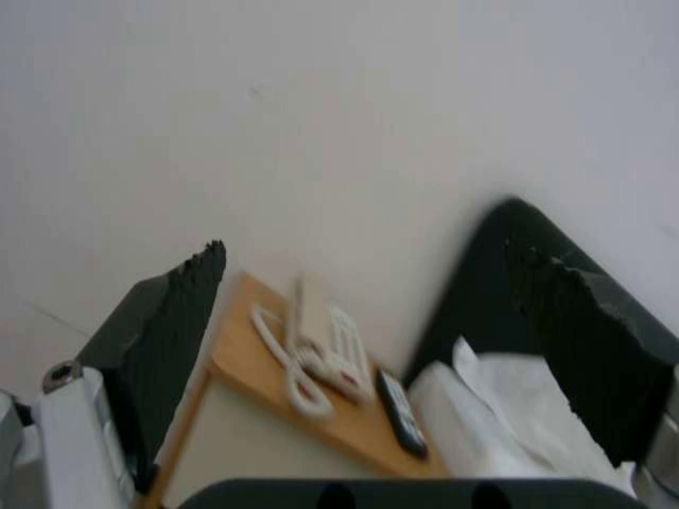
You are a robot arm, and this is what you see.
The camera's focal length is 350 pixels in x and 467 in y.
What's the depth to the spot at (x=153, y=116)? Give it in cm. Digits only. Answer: 64.6
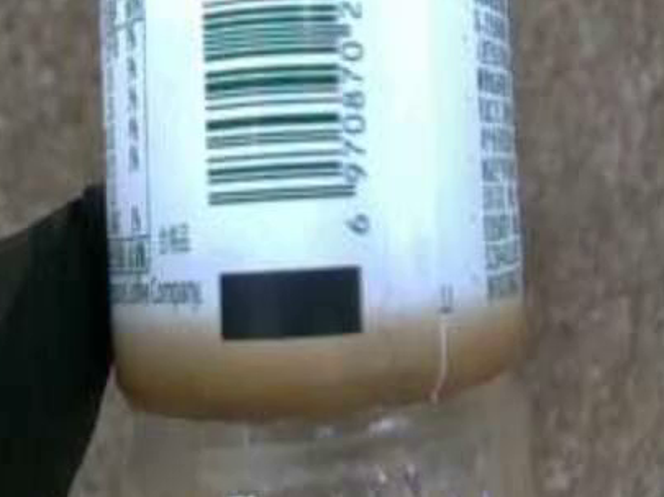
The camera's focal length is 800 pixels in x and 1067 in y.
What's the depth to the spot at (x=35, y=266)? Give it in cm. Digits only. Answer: 9.9
